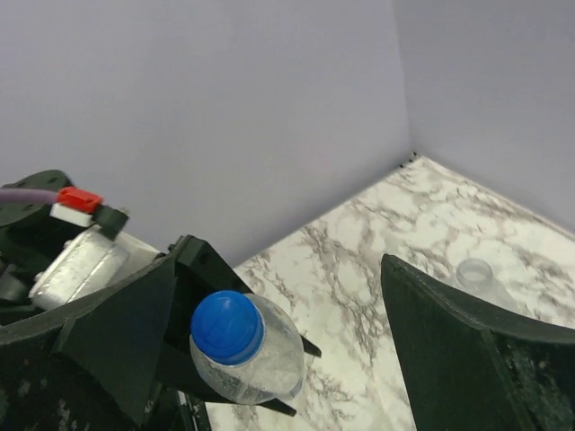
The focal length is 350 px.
left or right of the gripper, the blue cap? Tell me briefly.

Left, no doubt.

